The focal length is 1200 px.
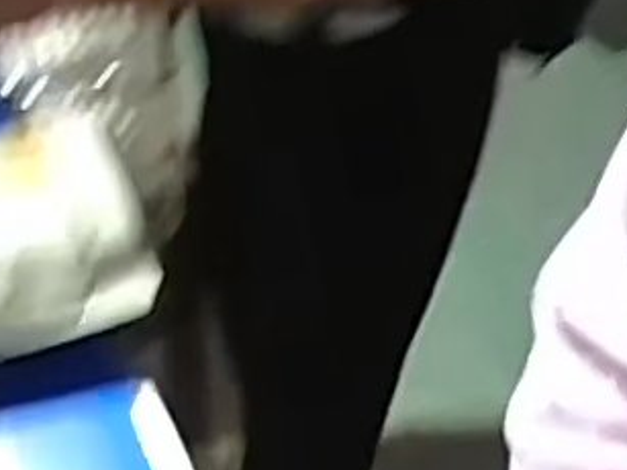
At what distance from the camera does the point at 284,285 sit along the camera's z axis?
1.442 m

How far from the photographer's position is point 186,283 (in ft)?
4.584

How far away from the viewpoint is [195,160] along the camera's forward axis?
1310mm

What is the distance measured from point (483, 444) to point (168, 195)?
0.527m

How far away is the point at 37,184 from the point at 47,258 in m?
0.105

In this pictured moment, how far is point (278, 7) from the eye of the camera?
80.3 cm

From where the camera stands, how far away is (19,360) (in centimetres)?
54.9

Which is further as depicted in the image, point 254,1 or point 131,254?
point 254,1

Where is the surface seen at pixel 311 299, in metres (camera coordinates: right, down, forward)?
(-0.003, 0.077, 1.446)

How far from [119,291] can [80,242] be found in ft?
0.097

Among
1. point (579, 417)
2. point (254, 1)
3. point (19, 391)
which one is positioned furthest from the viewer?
point (254, 1)

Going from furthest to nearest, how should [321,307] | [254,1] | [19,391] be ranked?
[321,307]
[254,1]
[19,391]

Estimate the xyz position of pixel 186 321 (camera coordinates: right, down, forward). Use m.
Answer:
(-0.152, 0.104, 1.435)

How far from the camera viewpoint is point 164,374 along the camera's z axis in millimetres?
1481

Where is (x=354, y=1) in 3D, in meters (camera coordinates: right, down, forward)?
(0.027, -0.160, 0.844)

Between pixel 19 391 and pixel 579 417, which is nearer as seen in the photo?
pixel 579 417

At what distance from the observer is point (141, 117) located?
1232 millimetres

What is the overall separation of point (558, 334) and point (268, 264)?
3.482ft

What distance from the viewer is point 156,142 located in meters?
1.274

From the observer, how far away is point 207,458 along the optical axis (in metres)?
1.597

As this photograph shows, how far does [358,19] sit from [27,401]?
418 millimetres

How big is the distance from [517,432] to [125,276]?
10.01 inches

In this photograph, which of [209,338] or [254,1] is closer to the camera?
[254,1]
